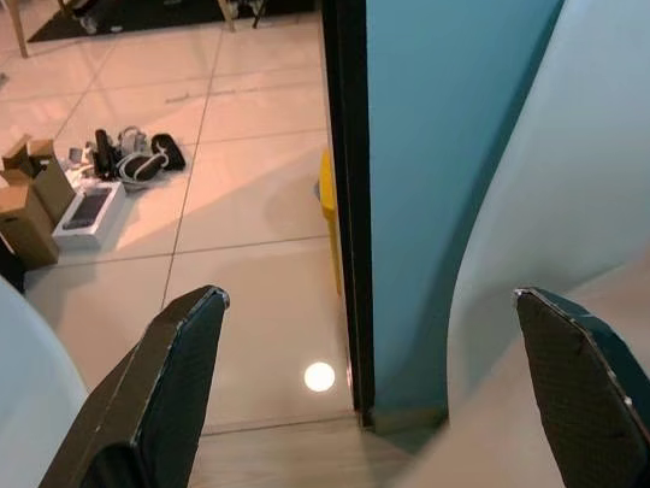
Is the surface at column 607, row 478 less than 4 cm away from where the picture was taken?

Nope.

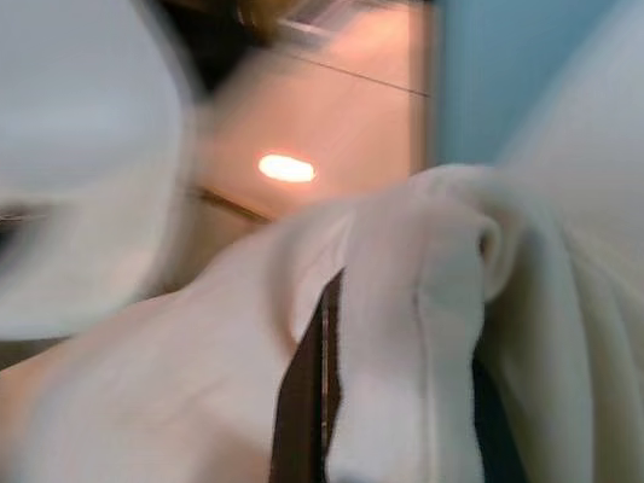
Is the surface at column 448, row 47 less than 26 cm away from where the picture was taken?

Nope.

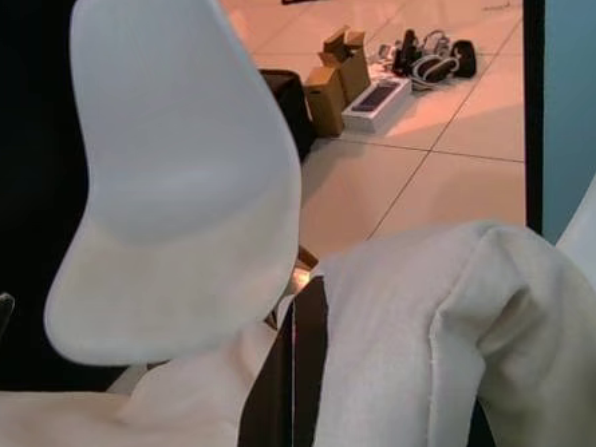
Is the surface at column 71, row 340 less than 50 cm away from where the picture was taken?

Nope.

